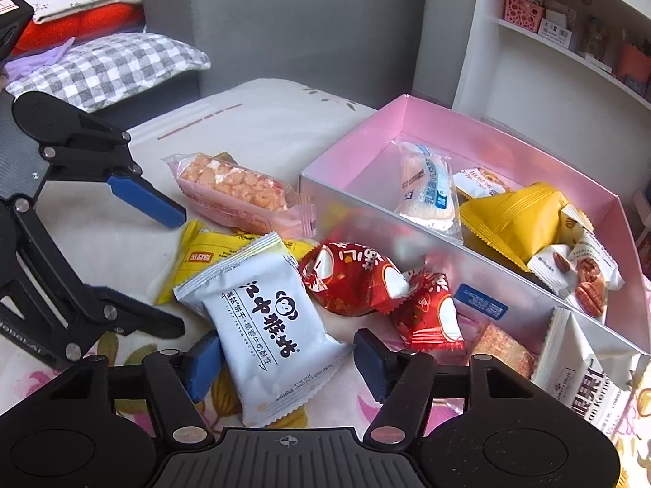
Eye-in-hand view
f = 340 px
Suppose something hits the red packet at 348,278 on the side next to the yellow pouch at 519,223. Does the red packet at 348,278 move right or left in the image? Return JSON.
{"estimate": "left"}
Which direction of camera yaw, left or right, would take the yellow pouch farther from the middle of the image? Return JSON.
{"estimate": "left"}
